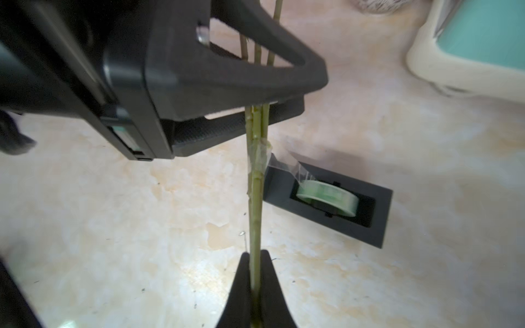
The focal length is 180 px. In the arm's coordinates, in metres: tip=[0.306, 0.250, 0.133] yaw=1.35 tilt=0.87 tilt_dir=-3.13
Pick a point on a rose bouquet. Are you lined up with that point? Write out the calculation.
Rose bouquet: pixel (255, 204)
Spot straight below the gripper: (285, 247)
Offset right in the image ≈ 0.007 m (measured parallel to the ground, though from here the point appears left of the landing spot)
Offset up in the image ≈ 0.023 m
Image right, in the arm's axes = (cos(yaw), sin(yaw)) = (cos(1.35), sin(1.35)) = (0.219, 0.976)
Image up, in the arm's axes = (-sin(yaw), cos(yaw)) = (-0.976, 0.219)
Move = offset right · image right + offset up · image up = 0.007 · (0.219, 0.976) + 0.023 · (-0.976, 0.219) = (-0.021, 0.012) m
Target = tip + move = (0.306, 0.250) + (-0.021, 0.012) = (0.285, 0.262) m
Distance to move = √((-0.021)² + 0.012²) = 0.024 m
Lined up (within 0.02 m)? 0.024 ≥ 0.02, so no
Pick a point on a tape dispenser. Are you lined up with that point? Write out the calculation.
Tape dispenser: pixel (379, 215)
Spot straight below the gripper: (285, 247)
Offset right in the image ≈ 0.080 m
Offset up in the image ≈ 0.025 m
Image right, in the arm's axes = (cos(yaw), sin(yaw)) = (cos(1.35), sin(1.35)) = (0.219, 0.976)
Image up, in the arm's axes = (-sin(yaw), cos(yaw)) = (-0.976, 0.219)
Move = offset right · image right + offset up · image up = 0.080 · (0.219, 0.976) + 0.025 · (-0.976, 0.219) = (-0.007, 0.084) m
Target = tip + move = (0.306, 0.250) + (-0.007, 0.084) = (0.299, 0.334) m
Distance to move = √((-0.007)² + 0.084²) = 0.084 m
Lined up (within 0.02 m)? 0.084 ≥ 0.02, so no
